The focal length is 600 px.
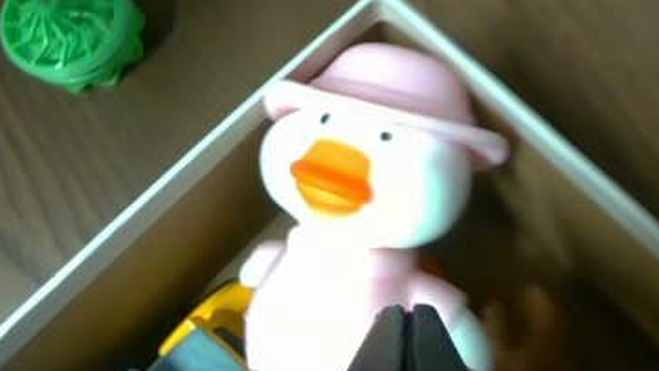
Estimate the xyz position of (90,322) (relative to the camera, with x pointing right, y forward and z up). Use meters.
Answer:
(-0.064, 0.175, -0.037)

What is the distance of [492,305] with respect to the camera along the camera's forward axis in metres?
0.230

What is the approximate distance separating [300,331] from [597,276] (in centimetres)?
13.0

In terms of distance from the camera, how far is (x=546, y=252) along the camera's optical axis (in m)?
0.230

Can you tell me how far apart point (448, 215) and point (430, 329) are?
2.47 inches

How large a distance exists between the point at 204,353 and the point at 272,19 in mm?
152

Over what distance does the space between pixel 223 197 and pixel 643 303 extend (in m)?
0.150

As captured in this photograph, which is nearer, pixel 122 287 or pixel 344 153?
pixel 344 153

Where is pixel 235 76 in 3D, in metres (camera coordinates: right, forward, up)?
(-0.040, 0.261, 0.048)

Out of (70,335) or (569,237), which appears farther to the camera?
(569,237)

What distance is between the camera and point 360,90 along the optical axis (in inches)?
5.76

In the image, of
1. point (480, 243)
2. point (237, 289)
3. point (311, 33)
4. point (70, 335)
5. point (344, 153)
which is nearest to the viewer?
point (344, 153)

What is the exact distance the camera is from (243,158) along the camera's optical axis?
0.550 feet

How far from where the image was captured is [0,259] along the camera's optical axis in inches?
10.23

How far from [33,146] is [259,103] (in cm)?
15.5

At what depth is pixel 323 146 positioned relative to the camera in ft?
0.474

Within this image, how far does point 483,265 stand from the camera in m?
0.233

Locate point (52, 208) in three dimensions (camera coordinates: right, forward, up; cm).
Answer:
(-11.2, 26.1, -0.9)

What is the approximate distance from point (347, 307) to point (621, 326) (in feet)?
0.440

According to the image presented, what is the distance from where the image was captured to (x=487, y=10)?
25.3cm

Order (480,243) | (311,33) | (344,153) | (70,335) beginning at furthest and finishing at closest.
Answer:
1. (311,33)
2. (480,243)
3. (70,335)
4. (344,153)

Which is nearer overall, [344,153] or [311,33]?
[344,153]

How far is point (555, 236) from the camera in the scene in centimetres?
22.3
